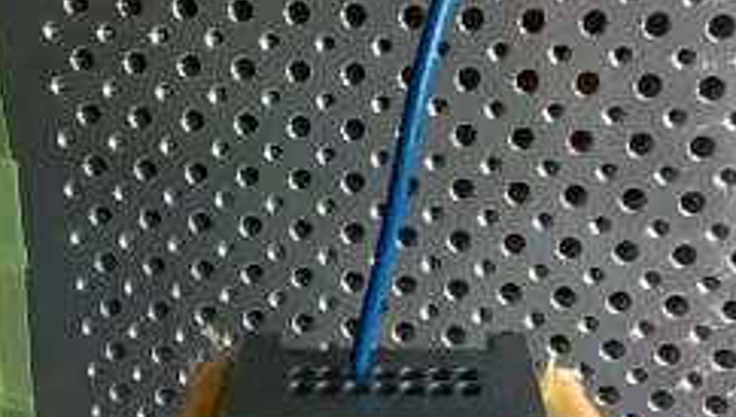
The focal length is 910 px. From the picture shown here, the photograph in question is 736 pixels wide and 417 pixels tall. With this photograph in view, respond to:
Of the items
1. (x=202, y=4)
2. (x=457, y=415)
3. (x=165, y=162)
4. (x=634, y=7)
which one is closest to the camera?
(x=457, y=415)

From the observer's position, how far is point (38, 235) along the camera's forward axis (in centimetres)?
36.6

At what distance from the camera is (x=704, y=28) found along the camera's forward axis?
30.2 centimetres

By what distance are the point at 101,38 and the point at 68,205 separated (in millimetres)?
68

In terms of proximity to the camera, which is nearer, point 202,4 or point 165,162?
point 202,4

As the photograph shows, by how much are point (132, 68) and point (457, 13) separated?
0.394 ft

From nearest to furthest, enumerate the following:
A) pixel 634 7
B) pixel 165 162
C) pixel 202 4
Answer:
1. pixel 634 7
2. pixel 202 4
3. pixel 165 162

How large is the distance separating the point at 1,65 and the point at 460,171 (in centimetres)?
17.4

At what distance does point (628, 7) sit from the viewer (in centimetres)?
30.4

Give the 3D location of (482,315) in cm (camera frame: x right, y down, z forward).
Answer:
(4.4, 4.1, 35.3)

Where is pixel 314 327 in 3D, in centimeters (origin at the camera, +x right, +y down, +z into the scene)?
(-2.1, 4.7, 36.1)

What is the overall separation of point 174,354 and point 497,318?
133 mm

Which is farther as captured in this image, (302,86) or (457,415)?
(302,86)

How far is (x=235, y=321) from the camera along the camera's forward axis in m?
0.36

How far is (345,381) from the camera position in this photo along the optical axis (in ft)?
0.39

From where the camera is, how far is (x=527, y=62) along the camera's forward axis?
314 millimetres

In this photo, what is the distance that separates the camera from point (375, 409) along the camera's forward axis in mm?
114

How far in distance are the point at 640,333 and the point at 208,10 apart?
197 millimetres

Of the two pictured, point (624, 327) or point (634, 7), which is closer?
point (634, 7)

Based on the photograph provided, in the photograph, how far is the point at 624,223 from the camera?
0.33 metres

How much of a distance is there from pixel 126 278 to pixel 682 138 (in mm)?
217

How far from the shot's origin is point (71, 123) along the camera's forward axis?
0.35 meters

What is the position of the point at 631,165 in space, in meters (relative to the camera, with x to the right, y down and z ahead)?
(0.092, -0.015, 0.321)
